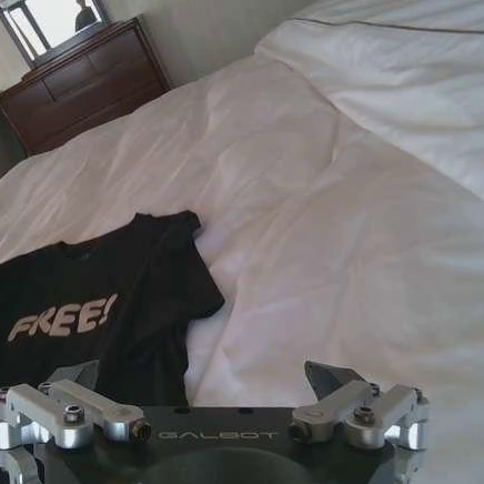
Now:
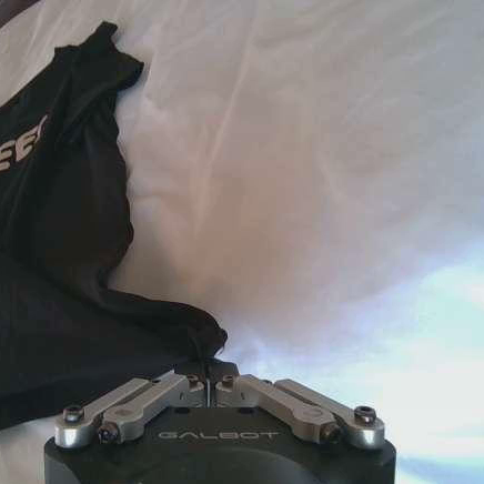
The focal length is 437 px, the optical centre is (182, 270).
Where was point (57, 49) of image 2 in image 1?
[137, 214]
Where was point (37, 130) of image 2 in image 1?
[104, 305]
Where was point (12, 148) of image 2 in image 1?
[76, 314]
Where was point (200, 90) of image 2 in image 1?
[279, 376]
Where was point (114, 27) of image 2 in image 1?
[196, 220]
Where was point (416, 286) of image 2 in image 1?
out of view
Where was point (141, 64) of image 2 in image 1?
[221, 300]
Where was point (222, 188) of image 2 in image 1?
out of view
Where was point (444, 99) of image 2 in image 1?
out of view
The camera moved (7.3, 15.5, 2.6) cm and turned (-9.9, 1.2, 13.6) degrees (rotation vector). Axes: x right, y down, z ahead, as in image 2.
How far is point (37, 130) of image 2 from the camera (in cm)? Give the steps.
Match in image 1: (104, 305)
Lens distortion: small
Corrected for the turn = (104, 305) rotated by (9.9, -1.2, -13.6) degrees = (96, 249)
Disparity in y = 249 - 130 = 119 px
Pixels from centre = 249 - 270 = -21 px
Depth = (focal length * move down - pixels from centre * move ahead) / disparity = (437 * 15.5 - (-21) * 2.6) / 119 = (6773.5 - (-54.6)) / 119 = 6828.1 / 119 = 57.4 cm
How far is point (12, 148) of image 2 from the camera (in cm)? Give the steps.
Match in image 1: (76, 314)
Lens distortion: small
Corrected for the turn = (76, 314) rotated by (9.9, -1.2, -13.6) degrees = (72, 264)
Disparity in y = 264 - 148 = 116 px
Pixels from centre = 264 - 270 = -6 px
Depth = (focal length * move down - pixels from centre * move ahead) / disparity = (437 * 15.5 - (-6) * 2.6) / 116 = (6773.5 - (-15.6)) / 116 = 6789.1 / 116 = 58.5 cm
